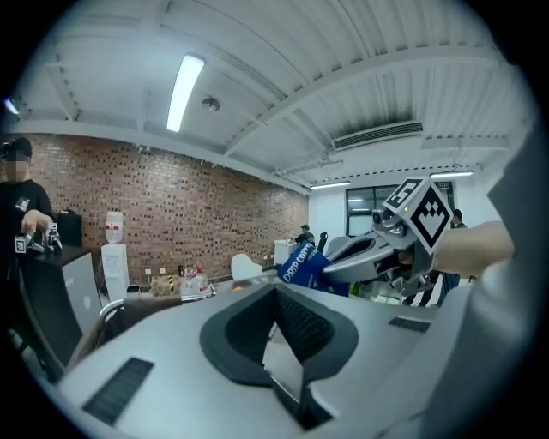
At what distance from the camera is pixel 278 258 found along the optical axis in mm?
4197

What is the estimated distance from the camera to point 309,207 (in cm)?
521.8

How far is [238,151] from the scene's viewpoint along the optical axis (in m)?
2.970

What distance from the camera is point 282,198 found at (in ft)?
15.088

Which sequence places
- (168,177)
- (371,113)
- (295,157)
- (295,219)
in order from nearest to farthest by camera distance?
(371,113) < (168,177) < (295,157) < (295,219)

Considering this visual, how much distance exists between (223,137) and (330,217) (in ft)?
14.123

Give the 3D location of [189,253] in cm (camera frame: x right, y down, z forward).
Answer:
(-195.8, 78.6, 246.1)

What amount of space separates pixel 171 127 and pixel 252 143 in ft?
5.589

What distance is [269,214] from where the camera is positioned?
415.3 centimetres

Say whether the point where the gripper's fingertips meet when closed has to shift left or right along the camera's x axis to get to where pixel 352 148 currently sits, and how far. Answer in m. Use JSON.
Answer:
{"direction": "right", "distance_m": 1.455}

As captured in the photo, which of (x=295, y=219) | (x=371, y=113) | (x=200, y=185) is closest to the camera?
(x=371, y=113)

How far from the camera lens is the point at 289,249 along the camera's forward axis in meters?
3.977

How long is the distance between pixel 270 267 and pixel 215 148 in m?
3.906

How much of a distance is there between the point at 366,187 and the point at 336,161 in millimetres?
2000

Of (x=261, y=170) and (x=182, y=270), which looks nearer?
(x=182, y=270)

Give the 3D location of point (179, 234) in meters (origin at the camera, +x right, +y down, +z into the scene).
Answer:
(-2.081, 0.355, 2.334)

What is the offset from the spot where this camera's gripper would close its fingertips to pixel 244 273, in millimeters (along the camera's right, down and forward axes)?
(-860, 1357, 2913)

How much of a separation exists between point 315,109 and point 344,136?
0.760m

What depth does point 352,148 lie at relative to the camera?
216.5 centimetres

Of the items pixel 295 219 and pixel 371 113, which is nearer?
pixel 371 113

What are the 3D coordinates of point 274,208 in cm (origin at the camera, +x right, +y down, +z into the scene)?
(-10.6, -30.6, 432.7)

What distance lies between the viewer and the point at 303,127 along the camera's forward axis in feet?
7.058

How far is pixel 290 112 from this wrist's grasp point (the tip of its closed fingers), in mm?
2352

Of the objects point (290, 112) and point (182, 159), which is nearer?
point (290, 112)

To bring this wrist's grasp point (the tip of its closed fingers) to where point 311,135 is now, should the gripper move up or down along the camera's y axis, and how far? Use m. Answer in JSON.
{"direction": "up", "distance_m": 1.751}

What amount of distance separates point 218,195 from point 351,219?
4415 mm

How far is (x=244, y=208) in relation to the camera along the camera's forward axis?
3509mm
